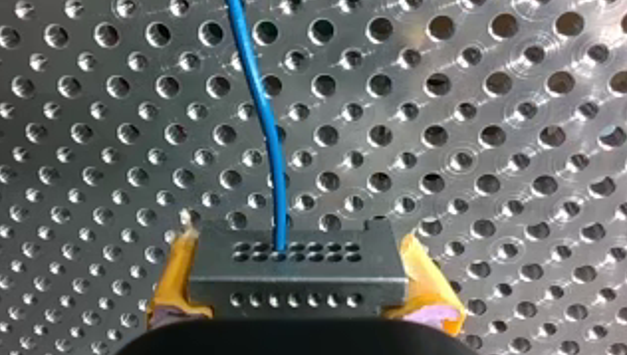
Q1. Find the depth of the point at (34, 44). Roughly is fine.
A1. ~0.22 m.

Q2. Please report the distance between the lens and the point at (610, 338). Roughly is fine.
A2. ~0.26 m.

Q3. Depth estimate for the point at (181, 167), please. Roughly is fine.
A3. ~0.24 m.

